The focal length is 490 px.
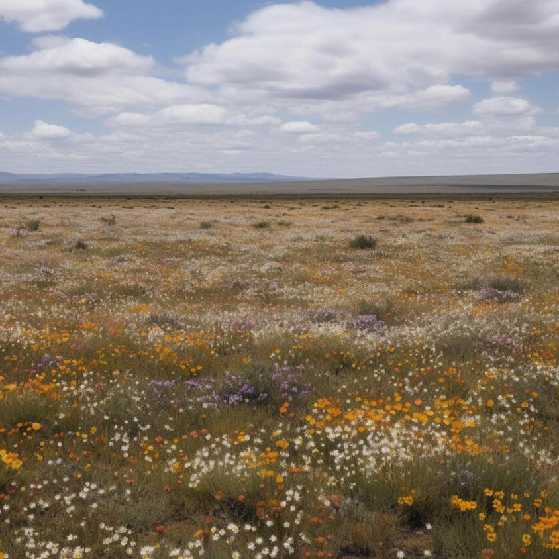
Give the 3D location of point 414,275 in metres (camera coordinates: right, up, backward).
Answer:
(5.49, 0.15, -20.12)

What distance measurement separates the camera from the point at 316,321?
13031mm

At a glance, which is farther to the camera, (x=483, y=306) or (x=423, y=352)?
(x=483, y=306)

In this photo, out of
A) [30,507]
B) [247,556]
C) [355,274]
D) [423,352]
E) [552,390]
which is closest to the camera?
[247,556]

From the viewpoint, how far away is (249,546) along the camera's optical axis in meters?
4.30

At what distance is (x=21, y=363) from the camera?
935 centimetres

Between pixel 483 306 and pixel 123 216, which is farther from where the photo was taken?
pixel 123 216

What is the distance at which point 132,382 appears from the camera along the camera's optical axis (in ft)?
27.6

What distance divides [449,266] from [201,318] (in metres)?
13.6

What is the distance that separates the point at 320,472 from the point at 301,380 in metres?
2.84

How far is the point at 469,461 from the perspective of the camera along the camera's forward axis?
5.59m

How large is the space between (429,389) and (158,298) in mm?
10334

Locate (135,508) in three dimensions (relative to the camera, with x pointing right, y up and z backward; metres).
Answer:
(-1.48, -2.34, -5.03)

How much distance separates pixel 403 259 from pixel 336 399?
1781cm

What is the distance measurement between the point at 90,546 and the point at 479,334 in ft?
28.6

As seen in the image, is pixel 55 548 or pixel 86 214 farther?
pixel 86 214

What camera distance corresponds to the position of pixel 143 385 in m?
8.25

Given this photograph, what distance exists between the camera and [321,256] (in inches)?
1005

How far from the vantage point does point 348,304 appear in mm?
14809

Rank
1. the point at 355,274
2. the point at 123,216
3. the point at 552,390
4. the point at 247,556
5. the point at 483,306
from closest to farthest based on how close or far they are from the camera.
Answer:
1. the point at 247,556
2. the point at 552,390
3. the point at 483,306
4. the point at 355,274
5. the point at 123,216

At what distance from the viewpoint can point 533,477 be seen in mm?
5469

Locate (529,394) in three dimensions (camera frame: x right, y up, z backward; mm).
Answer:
(3898, -1790, -7821)

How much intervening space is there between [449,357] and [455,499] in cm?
509
